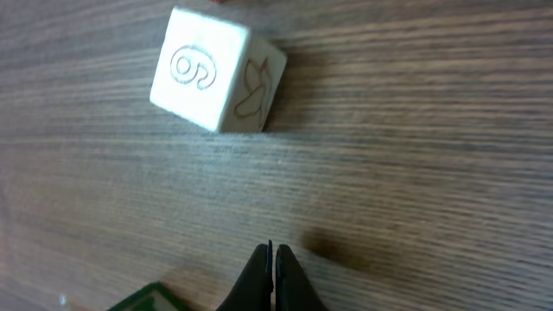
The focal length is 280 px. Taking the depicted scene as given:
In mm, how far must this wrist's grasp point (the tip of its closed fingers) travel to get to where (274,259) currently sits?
16

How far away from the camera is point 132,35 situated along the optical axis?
132 mm

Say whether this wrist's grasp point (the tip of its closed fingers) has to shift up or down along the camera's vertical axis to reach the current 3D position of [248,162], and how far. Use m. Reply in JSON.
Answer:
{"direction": "up", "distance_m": 0.032}

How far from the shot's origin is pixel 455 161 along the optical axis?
8.3 cm

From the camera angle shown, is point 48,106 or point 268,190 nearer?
point 268,190

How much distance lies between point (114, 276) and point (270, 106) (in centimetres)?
12.6

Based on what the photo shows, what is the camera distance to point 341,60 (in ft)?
0.310

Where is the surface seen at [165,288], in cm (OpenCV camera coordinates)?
(-5.2, 6.4, 13.4)

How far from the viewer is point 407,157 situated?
0.089 metres

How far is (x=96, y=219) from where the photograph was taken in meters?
0.152

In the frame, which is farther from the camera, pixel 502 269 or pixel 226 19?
pixel 226 19

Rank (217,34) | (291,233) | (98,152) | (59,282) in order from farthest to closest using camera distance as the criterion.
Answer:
(59,282)
(98,152)
(291,233)
(217,34)

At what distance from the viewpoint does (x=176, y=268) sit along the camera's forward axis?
13.1 centimetres

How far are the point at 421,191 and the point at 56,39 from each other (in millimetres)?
197

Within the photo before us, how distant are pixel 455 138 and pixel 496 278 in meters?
0.042

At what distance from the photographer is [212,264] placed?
0.401ft

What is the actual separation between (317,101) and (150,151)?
0.271 feet

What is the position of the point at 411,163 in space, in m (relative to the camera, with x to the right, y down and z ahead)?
(0.043, 0.003, 0.088)

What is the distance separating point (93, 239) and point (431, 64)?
179 millimetres

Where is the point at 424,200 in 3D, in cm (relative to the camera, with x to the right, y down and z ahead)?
(4.7, 1.4, 8.7)

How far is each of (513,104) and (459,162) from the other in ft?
0.068

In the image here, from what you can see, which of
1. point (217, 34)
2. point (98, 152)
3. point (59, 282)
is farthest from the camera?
point (59, 282)

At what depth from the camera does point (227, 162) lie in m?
0.115

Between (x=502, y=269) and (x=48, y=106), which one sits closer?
(x=502, y=269)

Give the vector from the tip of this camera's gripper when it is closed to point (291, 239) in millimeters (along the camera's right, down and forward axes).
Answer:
(7, -3, 12)

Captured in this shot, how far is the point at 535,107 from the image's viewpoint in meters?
0.075

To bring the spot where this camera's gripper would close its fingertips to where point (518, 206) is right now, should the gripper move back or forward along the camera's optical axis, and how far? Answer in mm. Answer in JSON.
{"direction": "back", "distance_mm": 17}
